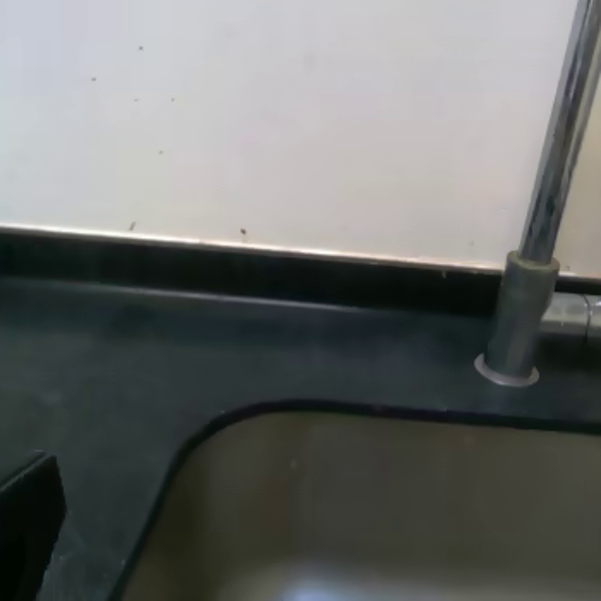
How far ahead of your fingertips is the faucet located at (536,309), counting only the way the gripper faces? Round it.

11 in

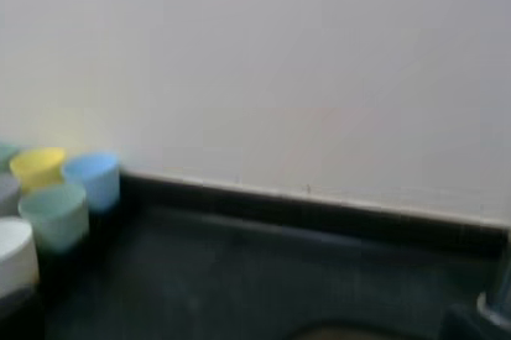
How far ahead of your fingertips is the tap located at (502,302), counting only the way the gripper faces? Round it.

9 in

